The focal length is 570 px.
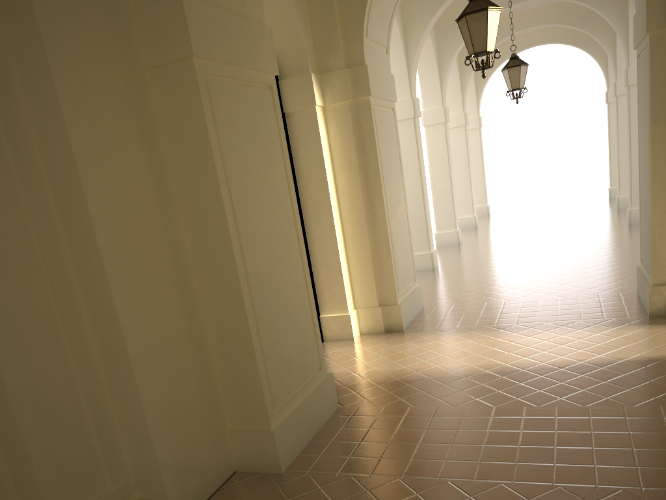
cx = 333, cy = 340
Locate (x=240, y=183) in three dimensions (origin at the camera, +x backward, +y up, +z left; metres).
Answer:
(-4.93, 1.36, 0.80)

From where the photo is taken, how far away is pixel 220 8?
185 inches

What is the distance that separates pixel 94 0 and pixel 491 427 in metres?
4.79

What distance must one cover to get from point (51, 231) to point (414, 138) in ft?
35.5

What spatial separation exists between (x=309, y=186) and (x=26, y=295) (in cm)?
552

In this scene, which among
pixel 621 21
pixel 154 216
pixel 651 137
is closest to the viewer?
pixel 154 216

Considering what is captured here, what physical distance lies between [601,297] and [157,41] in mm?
7588

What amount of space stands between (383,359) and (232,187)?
3857mm

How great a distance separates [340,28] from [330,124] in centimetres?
130

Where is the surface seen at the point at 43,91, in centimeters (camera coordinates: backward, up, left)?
(-377, 165, 192)

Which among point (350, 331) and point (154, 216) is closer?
point (154, 216)

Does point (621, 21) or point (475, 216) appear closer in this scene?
point (621, 21)

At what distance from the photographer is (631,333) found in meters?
7.33

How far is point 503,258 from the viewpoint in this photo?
13.9 m

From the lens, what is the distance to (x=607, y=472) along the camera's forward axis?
442 centimetres

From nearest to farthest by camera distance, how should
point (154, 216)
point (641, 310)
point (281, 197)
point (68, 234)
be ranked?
point (68, 234) → point (154, 216) → point (281, 197) → point (641, 310)

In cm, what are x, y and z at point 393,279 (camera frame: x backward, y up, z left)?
(-908, 98, -96)

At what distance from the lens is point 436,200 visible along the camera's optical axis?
17.3 metres

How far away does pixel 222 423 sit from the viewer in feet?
17.4

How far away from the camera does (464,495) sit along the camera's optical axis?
4.44 meters

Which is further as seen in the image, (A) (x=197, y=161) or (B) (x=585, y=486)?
(A) (x=197, y=161)

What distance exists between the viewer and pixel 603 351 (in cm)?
690

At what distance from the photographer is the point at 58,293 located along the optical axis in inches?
159
